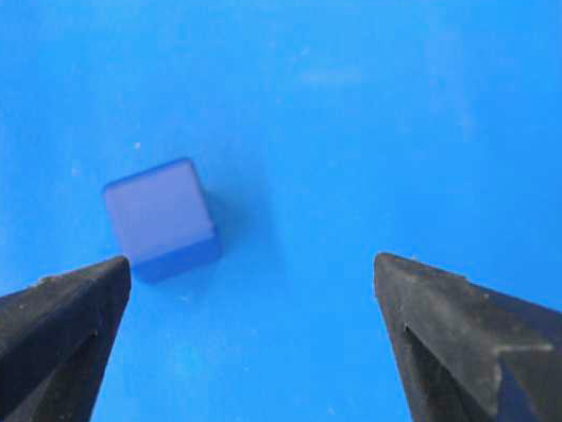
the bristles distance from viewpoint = No bristles in view
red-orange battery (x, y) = Not found
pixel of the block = <162, 219>
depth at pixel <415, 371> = 5.0 inches
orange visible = No
